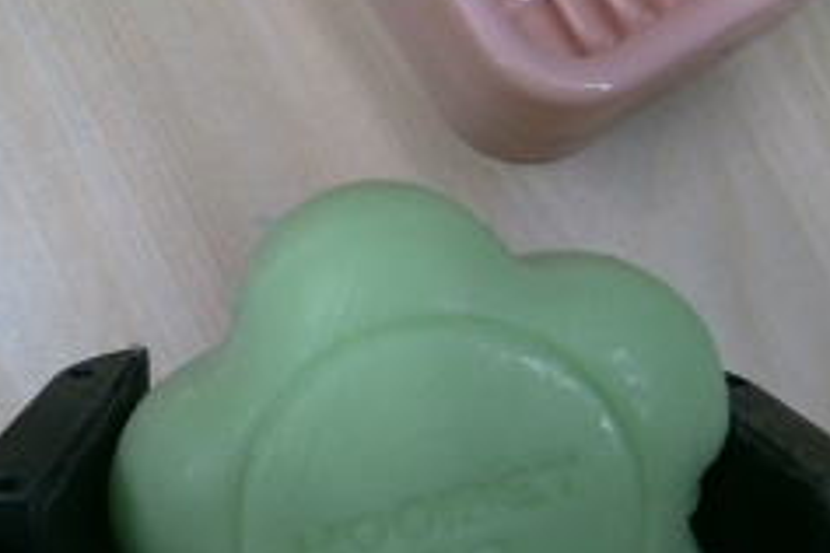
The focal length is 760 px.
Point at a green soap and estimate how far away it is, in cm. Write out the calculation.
Position in the image: (407, 474)
Edge pixels: (117, 472), (702, 472)
Size in pixels = 702 - 117 = 585 px
Actual size ≈ 5.7 cm
Depth = focal length · actual size / size in pixels = 760 · 5.7 / 585 = 7.4 cm
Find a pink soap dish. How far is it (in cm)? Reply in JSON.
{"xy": [551, 19], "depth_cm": 13.9}
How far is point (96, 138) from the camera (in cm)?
15.7
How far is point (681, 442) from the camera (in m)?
0.072
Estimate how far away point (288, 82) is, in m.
0.157
